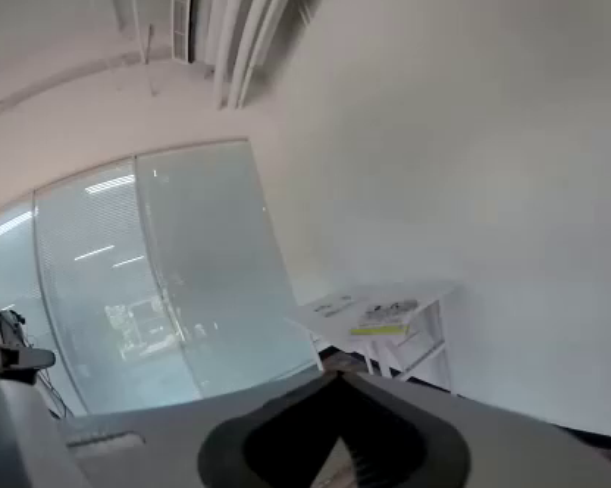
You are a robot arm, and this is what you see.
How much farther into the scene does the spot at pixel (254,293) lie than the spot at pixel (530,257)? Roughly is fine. 4 ft.
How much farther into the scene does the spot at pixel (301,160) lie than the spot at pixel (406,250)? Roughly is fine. 2 ft.
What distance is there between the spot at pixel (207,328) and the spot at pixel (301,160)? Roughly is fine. 5 ft.
